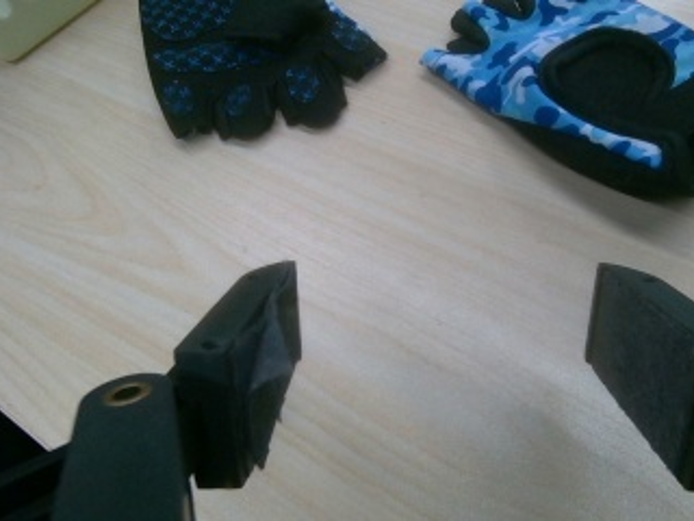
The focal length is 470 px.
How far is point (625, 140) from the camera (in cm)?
13.9
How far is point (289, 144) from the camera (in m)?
0.178
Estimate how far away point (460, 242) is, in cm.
15.1
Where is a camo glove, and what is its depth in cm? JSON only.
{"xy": [614, 83], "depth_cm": 16.4}
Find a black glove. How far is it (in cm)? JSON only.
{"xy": [250, 59], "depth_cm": 19.2}
